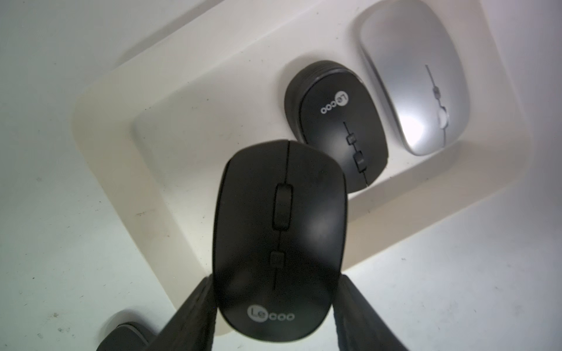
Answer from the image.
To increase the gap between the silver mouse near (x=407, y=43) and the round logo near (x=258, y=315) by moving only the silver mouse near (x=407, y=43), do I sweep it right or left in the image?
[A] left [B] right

B

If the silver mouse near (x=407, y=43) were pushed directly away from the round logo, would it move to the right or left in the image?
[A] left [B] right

B

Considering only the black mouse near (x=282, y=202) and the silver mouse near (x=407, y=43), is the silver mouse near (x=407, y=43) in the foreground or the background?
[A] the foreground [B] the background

B

